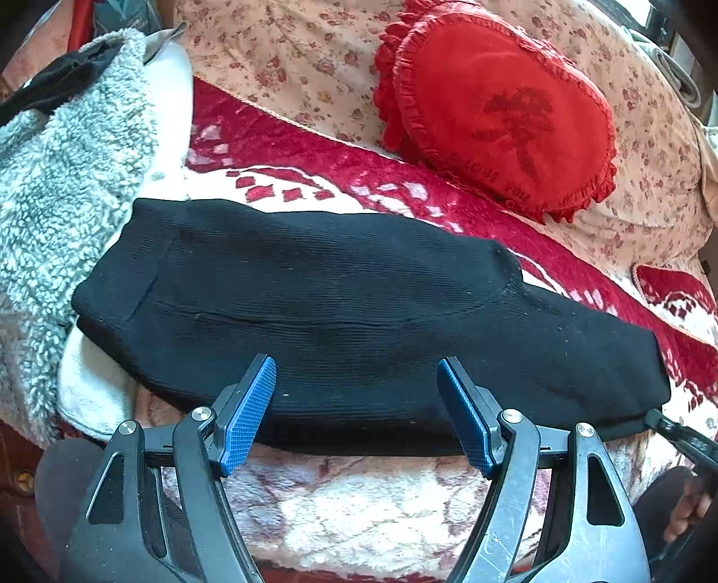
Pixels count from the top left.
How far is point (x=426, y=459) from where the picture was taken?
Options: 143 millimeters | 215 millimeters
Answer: 143 millimeters
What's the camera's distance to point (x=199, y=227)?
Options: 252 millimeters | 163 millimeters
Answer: 163 millimeters
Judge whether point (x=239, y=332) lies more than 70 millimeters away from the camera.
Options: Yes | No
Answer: Yes
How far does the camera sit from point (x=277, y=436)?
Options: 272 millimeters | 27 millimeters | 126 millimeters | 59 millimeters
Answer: 126 millimeters
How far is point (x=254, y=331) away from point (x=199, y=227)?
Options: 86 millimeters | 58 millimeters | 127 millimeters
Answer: 86 millimeters
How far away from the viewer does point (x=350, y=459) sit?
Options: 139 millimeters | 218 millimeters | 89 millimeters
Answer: 139 millimeters
